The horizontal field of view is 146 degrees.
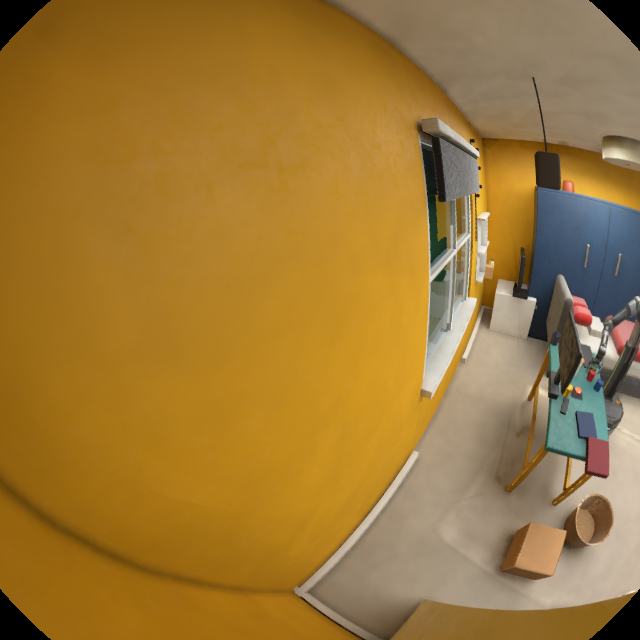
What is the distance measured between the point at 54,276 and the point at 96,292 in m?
0.067

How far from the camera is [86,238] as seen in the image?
8.17 inches

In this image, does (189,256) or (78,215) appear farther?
(189,256)

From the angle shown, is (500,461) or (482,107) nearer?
(482,107)

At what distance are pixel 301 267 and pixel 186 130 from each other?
0.337 meters

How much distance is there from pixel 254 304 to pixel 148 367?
0.212m

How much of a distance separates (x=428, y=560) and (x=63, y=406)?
2065 millimetres

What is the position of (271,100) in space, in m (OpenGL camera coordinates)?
(-0.091, 0.410, -0.339)

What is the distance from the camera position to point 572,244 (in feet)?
5.955

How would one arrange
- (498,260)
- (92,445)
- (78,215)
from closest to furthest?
(78,215)
(92,445)
(498,260)

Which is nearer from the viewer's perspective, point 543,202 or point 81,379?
point 81,379

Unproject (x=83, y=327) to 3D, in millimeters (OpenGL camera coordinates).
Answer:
(-309, -10, -226)

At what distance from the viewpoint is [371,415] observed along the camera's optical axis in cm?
94.7

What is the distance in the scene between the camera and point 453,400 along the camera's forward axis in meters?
2.270

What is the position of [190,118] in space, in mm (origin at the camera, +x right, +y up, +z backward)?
(-194, 302, -256)

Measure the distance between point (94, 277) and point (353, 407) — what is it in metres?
0.788

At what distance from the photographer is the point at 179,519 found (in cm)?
36.9

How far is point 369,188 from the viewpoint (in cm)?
61.7

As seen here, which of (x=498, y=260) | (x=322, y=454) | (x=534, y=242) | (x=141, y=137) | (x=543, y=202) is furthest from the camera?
(x=498, y=260)

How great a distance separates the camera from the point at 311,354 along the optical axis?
1.918 ft

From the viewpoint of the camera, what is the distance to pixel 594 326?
1.697 metres

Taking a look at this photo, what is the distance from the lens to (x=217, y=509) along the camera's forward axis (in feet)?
1.471

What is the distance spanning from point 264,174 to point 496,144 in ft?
12.331
